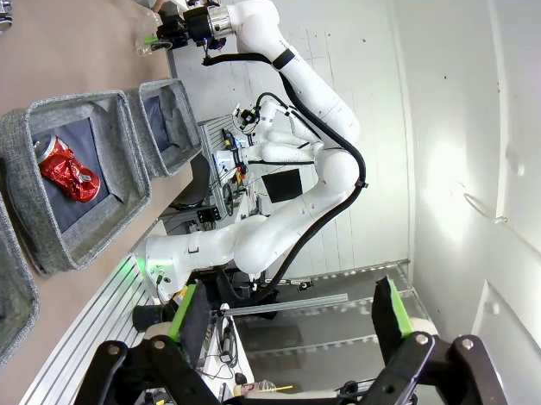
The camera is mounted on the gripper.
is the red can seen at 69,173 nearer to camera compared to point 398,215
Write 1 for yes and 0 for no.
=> 1
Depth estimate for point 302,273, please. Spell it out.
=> four hundred thirty-eight centimetres
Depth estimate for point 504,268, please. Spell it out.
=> one hundred eighty-five centimetres
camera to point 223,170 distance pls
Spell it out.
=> two hundred four centimetres
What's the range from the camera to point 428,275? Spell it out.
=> three hundred fifty centimetres
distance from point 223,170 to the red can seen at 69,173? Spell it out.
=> one hundred sixty-six centimetres
